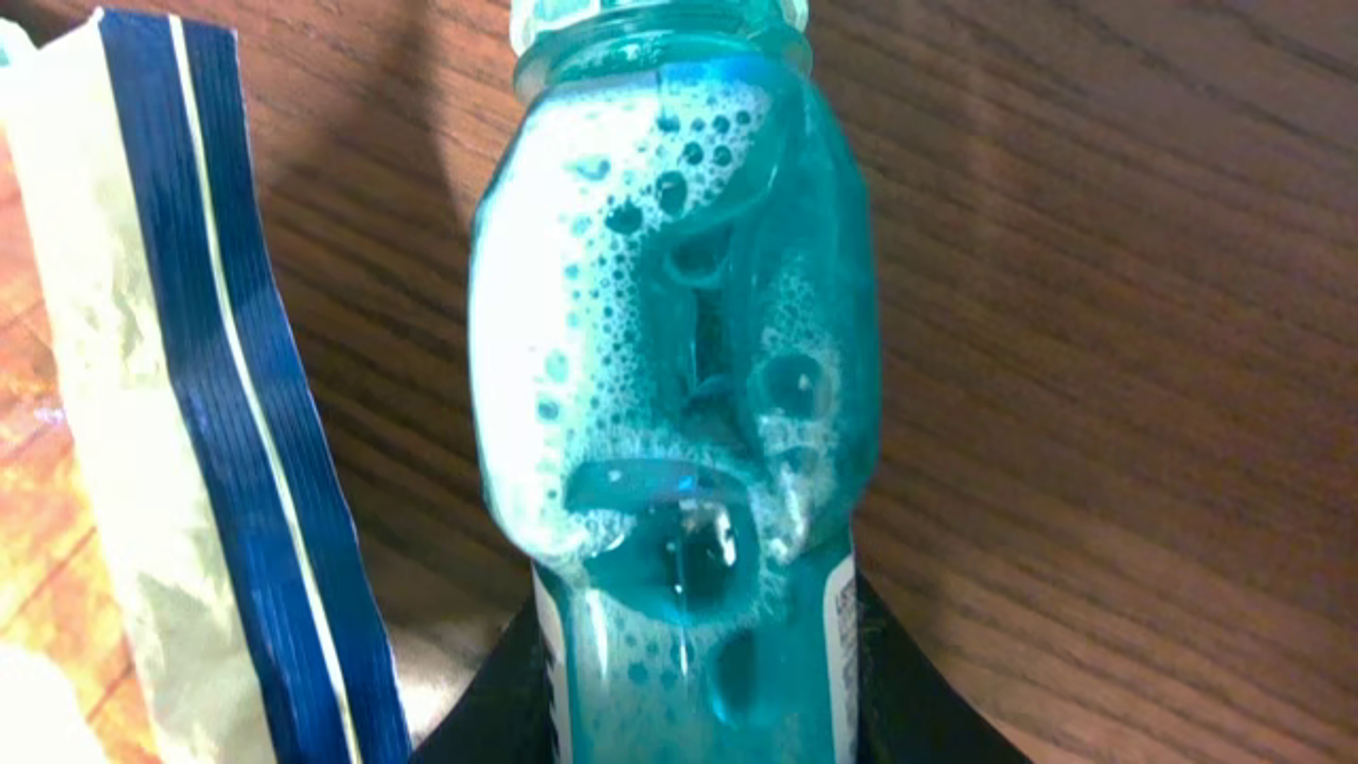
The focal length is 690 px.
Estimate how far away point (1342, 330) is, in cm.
11.2
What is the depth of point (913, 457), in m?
0.12
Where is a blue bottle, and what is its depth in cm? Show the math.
Pixel: (680, 383)
Edge pixels: (472, 390), (881, 374)
Size in pixels = √((881 − 472)² + (390 − 374)²) = 409 px
Physical size ≈ 4.3 cm
Depth = focal length × physical size / size in pixels = 690 × 4.3 / 409 = 7.3 cm
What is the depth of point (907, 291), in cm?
11.5
